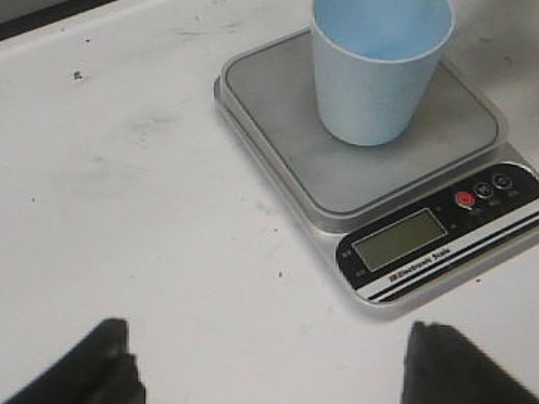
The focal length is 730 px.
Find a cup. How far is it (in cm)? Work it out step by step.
Pixel: (383, 20)
Edge pixels: (314, 55), (438, 55)
Size in pixels = 438 - 314 = 124 px
Actual size ~ 6.5 cm
Depth = focal length * actual size / size in pixels = 730 * 6.5 / 124 = 38.3 cm
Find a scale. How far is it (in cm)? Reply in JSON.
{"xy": [413, 216], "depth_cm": 42.8}
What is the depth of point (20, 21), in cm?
54.5
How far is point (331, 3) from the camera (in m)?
0.40
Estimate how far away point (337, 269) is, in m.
0.41
